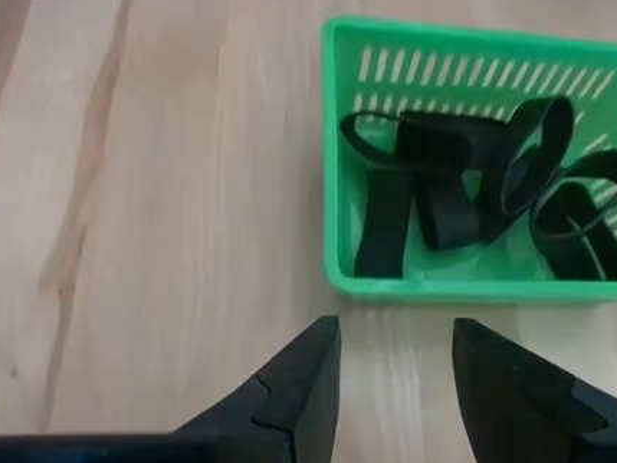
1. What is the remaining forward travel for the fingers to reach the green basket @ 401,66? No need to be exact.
Approx. 5 inches
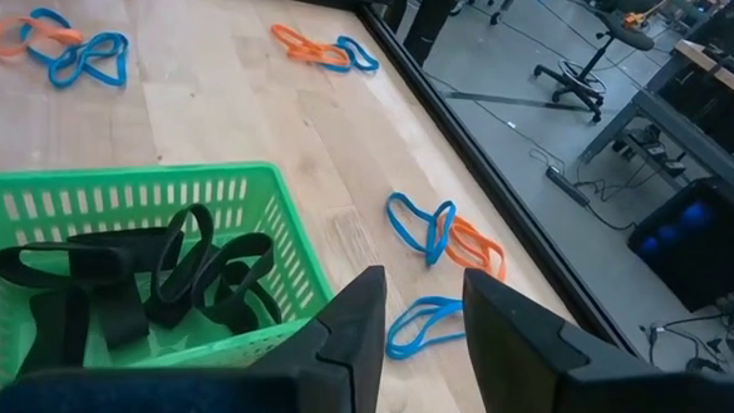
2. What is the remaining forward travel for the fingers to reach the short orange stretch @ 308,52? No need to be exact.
Approx. 16 inches
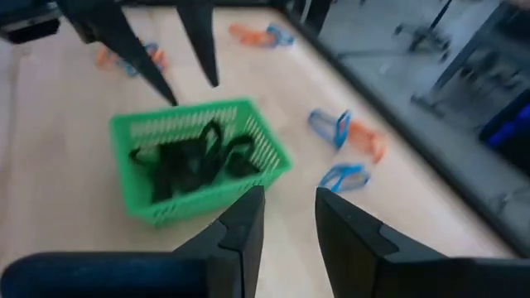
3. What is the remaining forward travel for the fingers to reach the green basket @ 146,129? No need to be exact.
Approx. 7 inches
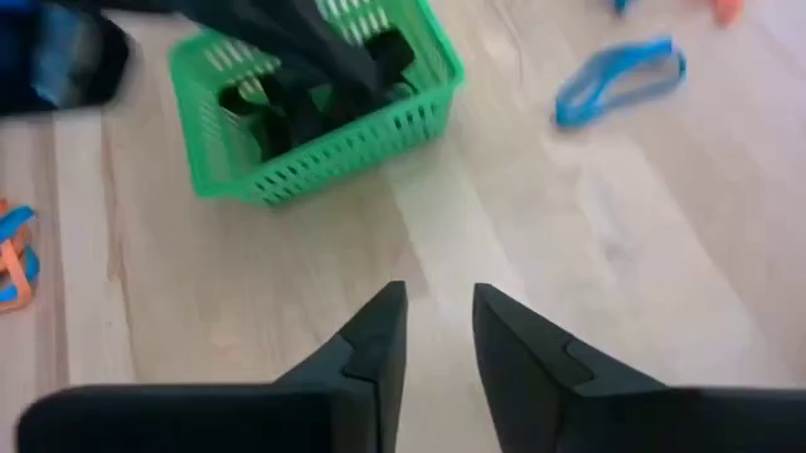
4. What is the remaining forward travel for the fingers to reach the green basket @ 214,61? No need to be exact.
Approx. 7 inches
